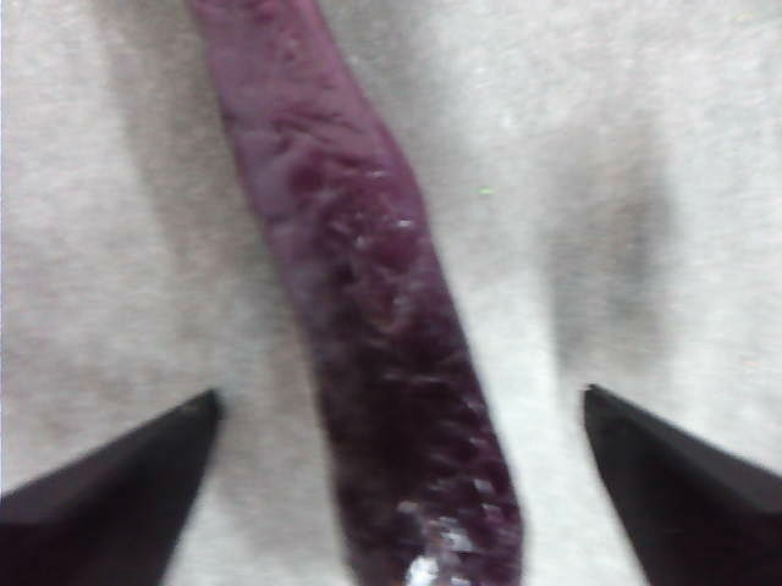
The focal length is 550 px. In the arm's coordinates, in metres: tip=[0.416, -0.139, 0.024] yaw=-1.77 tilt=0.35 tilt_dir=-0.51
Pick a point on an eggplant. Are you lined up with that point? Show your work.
Eggplant: pixel (368, 331)
Going straight down, the gripper lands at: (400, 405)
Gap right in the image ≈ -0.008 m
Gap up in the image ≈ 0.020 m
Image right, in the arm's axes = (cos(yaw), sin(yaw)) = (cos(-1.77), sin(-1.77)) = (-0.198, -0.980)
Image up, in the arm's axes = (-sin(yaw), cos(yaw)) = (0.980, -0.198)
Move = gap right × image right + gap up × image up = -0.008 × (-0.198, -0.980) + 0.020 × (0.980, -0.198) = (0.021, 0.004) m
New position = tip + move = (0.416, -0.139) + (0.021, 0.004) = (0.437, -0.135) m
Distance to move = √(0.021² + 0.004²) = 0.021 m
Lined up (within 0.02 m)? 0.021 ≥ 0.02, so no
